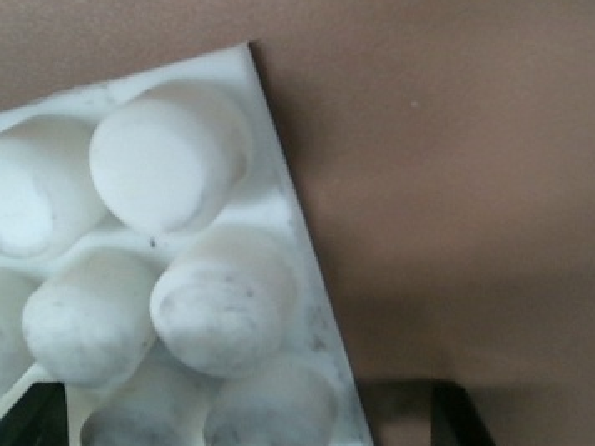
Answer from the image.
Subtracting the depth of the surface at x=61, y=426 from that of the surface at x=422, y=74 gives -3.1 centimeters.
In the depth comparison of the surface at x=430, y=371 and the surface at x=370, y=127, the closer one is the surface at x=370, y=127.
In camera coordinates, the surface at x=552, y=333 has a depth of 14.1 centimeters.
